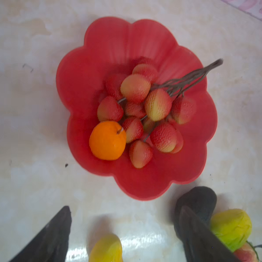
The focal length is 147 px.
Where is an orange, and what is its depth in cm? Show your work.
Position in the image: (107, 141)
Edge pixels: (89, 139), (126, 141)
Span in pixels = √((126 − 89)² + (141 − 139)²) = 37 px
True span ≈ 4.7 cm
Depth = focal length × true span / span in pixels = 147 × 4.7 / 37 = 18.7 cm
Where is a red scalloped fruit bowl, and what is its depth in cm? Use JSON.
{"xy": [124, 45], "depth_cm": 23.8}
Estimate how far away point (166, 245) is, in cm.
24.2
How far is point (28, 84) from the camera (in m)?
0.21
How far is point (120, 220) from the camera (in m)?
0.22
